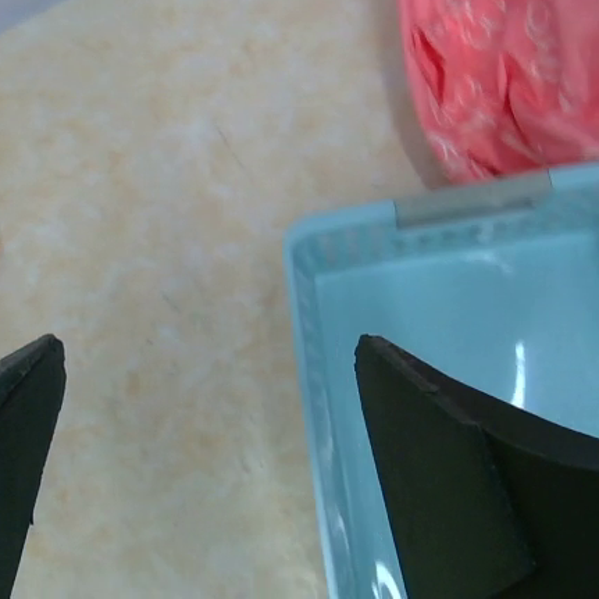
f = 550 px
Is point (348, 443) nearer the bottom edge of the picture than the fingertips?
Yes
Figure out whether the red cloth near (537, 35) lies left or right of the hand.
right
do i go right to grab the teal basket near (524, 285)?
Yes
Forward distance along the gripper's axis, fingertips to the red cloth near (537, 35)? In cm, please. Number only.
29.3
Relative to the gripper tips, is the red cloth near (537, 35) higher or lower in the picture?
Higher
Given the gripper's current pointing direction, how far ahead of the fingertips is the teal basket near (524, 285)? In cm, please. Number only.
14.1
